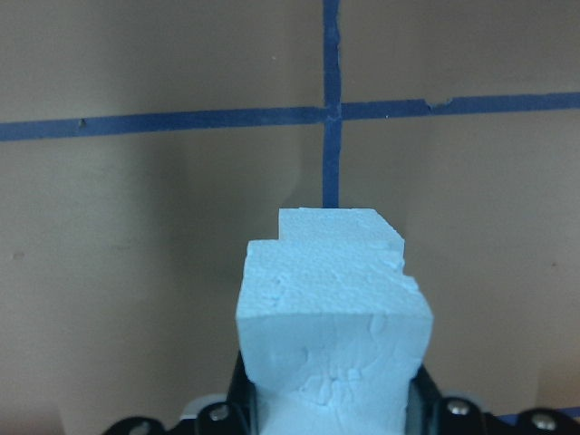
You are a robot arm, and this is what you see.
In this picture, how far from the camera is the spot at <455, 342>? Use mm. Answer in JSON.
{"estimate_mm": 298}
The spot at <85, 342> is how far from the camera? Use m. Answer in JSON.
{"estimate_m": 0.273}
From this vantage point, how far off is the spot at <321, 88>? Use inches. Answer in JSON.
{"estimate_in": 9.3}
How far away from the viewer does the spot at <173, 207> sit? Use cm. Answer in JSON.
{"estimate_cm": 25.0}
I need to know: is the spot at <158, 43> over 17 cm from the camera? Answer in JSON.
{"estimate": true}
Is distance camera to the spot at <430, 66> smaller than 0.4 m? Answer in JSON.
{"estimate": true}
